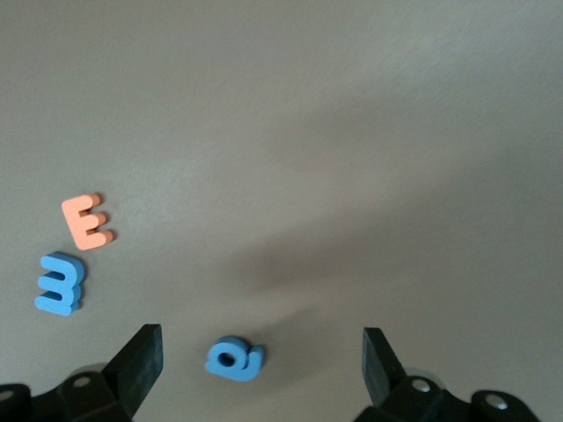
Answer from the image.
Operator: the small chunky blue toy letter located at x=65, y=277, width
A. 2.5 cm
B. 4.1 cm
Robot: A
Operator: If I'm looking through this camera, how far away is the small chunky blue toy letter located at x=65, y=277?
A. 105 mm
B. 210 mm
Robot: B
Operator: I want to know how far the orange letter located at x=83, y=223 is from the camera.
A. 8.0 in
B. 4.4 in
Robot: A
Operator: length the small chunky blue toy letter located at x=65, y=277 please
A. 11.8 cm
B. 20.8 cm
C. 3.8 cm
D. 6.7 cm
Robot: C
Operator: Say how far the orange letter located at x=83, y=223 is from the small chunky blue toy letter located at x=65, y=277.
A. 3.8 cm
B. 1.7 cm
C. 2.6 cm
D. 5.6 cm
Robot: A
